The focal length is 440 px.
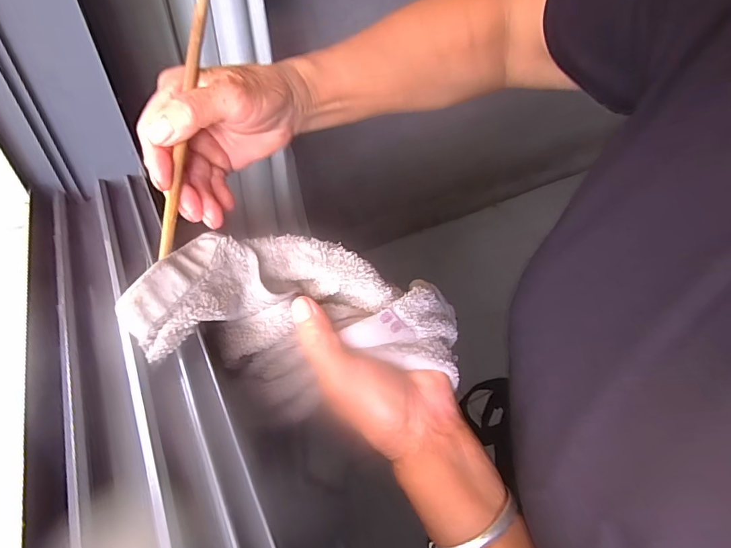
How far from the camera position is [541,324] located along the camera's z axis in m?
0.253

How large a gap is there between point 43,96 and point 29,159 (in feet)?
0.167

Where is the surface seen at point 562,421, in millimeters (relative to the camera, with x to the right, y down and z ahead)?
(98, 73, 219)

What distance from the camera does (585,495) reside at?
0.195 meters

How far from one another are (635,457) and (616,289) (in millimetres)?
73

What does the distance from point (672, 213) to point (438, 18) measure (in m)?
0.230

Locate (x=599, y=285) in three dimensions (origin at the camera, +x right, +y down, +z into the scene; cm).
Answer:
(11.5, 0.5, 21.6)

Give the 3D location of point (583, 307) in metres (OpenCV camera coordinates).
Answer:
(0.111, 0.017, 0.223)

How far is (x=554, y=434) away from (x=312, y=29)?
4.429 ft

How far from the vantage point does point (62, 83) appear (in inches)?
13.41

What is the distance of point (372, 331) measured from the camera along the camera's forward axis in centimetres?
26.2

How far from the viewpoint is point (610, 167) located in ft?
0.734

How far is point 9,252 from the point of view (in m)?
0.373

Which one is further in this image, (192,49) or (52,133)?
(52,133)

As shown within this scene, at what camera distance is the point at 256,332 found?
0.273 metres

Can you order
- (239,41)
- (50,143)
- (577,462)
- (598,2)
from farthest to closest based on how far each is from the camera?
(239,41)
(50,143)
(598,2)
(577,462)

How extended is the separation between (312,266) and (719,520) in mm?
215

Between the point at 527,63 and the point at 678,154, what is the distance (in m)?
0.180

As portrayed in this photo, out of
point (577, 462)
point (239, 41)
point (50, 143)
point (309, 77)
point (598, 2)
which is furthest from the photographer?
point (239, 41)

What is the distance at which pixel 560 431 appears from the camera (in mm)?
220

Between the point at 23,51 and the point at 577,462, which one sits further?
the point at 23,51

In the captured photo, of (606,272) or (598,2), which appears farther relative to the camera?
(598,2)

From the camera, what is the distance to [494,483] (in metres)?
0.258
